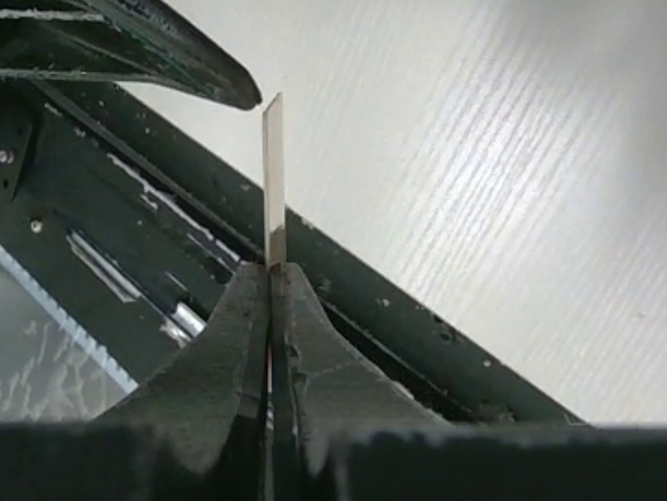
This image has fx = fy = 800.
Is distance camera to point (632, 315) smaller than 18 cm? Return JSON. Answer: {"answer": false}
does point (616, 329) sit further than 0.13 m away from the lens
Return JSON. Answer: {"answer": true}
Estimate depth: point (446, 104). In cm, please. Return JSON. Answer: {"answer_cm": 35.7}
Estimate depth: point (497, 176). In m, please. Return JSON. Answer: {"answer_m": 0.349}
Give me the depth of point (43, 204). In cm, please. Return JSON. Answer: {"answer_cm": 52.2}
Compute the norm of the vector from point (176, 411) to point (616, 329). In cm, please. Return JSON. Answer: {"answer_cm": 28.4}
